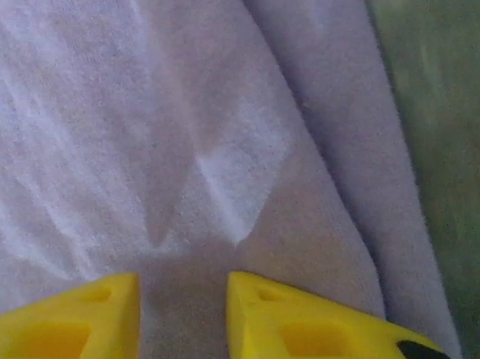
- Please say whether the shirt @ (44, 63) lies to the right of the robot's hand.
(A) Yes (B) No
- (B)
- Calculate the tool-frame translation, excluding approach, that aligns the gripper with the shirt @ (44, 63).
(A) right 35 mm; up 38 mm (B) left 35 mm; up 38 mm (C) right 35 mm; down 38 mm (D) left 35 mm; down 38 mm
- (B)
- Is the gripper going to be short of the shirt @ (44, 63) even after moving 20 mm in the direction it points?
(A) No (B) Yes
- (B)
